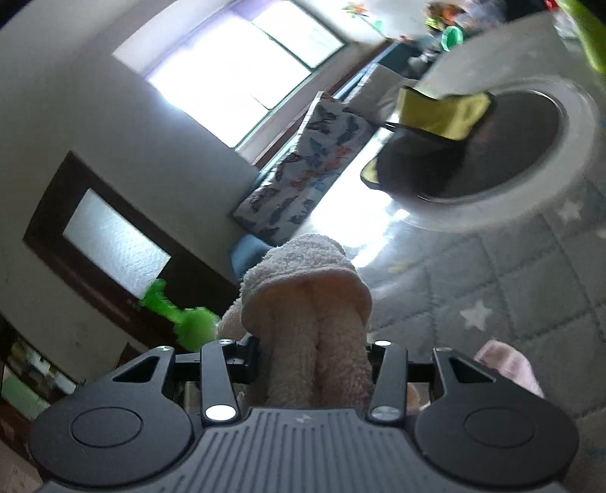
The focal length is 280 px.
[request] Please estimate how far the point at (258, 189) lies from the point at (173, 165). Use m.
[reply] 0.650 metres
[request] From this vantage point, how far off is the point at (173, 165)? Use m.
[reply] 1.753 metres
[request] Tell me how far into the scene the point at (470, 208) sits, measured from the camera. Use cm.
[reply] 22.5 centimetres
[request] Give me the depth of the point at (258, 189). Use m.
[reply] 1.784 metres
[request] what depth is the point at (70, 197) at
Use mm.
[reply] 1726 millimetres
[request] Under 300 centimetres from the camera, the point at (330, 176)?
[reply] yes
